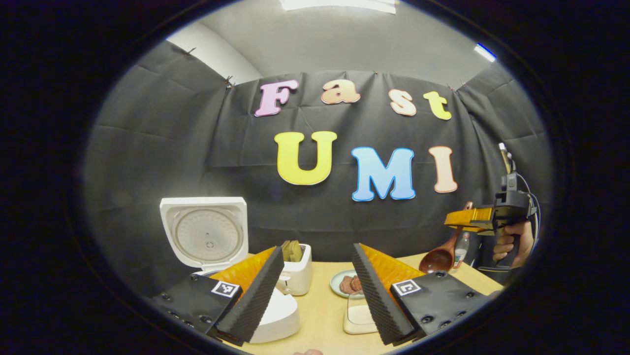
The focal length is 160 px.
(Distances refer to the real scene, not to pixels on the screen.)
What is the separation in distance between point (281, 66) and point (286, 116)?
2.214 meters

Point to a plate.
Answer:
[335,283]

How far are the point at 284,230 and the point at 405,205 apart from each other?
69.9 centimetres

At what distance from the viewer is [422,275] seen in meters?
0.068

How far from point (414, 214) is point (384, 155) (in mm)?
411

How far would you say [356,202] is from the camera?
2.675 feet

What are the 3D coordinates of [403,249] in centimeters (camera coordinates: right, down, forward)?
(49.6, 44.8, 71.3)

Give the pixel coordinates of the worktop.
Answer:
(320, 315)

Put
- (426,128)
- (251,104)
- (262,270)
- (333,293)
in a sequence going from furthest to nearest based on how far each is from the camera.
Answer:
1. (251,104)
2. (426,128)
3. (333,293)
4. (262,270)

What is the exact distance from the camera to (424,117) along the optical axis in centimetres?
72.7

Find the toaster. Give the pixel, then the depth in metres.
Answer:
[297,270], 0.445 metres

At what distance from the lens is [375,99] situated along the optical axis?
838 millimetres

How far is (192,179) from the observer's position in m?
0.776

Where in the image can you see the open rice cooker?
(275,315)

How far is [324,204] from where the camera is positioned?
2.765ft

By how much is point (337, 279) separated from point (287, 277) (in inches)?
9.84

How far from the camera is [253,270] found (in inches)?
3.70

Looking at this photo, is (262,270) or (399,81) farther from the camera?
(399,81)

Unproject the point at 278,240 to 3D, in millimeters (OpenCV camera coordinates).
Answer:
(-229, 415, 857)

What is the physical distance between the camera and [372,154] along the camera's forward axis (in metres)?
0.810

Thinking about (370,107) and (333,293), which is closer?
(333,293)
